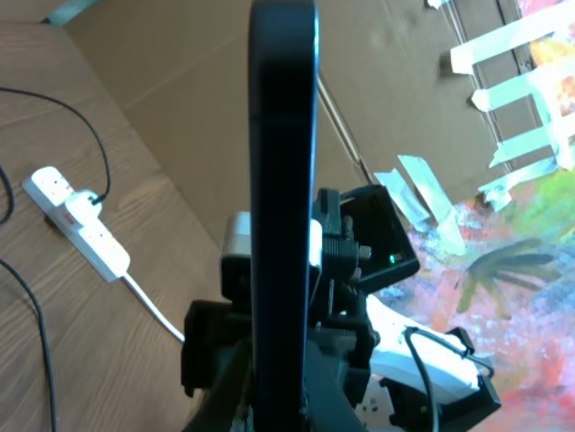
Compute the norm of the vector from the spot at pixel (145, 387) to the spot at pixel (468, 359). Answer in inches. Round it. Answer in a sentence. Measured point to point, the spot at pixel (145, 387) and the spot at pixel (468, 359) are 19 inches apart.
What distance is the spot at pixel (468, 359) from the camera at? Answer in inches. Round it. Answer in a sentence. The camera sees the spot at pixel (468, 359) at a depth of 18 inches.
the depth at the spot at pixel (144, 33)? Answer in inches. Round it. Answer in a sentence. The camera's distance to the spot at pixel (144, 33) comes out to 34 inches.
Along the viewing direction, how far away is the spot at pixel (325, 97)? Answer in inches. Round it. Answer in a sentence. Along the camera's viewing axis, the spot at pixel (325, 97) is 36 inches out.
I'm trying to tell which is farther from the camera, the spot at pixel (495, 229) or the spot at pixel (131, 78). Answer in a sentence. In terms of distance to the camera, between the spot at pixel (495, 229) and the spot at pixel (131, 78) the larger belongs to the spot at pixel (495, 229).
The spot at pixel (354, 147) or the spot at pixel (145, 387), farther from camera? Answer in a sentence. Looking at the spot at pixel (354, 147) and the spot at pixel (145, 387), the one further back is the spot at pixel (354, 147).
